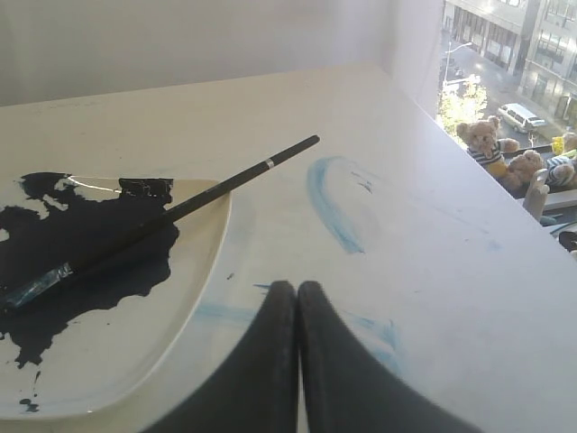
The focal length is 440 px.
What's the camera's distance to pixel (167, 340)?
Answer: about 11.7 inches
What distance separates pixel (470, 299) from pixel (14, 400)?
Answer: about 11.9 inches
i need the depth for pixel (57, 234)
Answer: about 15.7 inches
Where along the depth axis is pixel (14, 400), counting from the camera?
Answer: about 10.7 inches
Estimate, in the real 3D scene, the distance from pixel (167, 340) to pixel (57, 234).
Answer: about 6.8 inches
Please report the distance between the lens and pixel (153, 32).
Answer: about 28.2 inches
